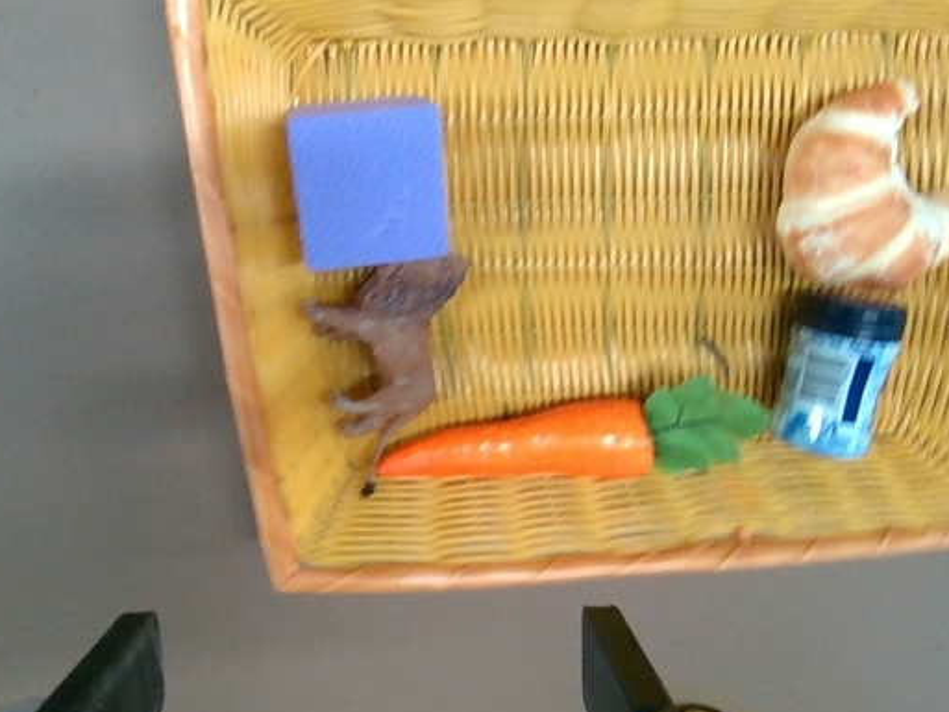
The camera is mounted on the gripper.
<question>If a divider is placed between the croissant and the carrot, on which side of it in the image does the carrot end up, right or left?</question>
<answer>Left.</answer>
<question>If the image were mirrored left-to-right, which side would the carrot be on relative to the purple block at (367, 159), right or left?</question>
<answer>Left.</answer>
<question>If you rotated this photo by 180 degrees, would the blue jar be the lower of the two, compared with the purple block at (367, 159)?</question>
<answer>No.</answer>
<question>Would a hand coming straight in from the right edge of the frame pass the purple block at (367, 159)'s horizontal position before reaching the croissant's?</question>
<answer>No.</answer>
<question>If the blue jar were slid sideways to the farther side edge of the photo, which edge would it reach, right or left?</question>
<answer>Left.</answer>
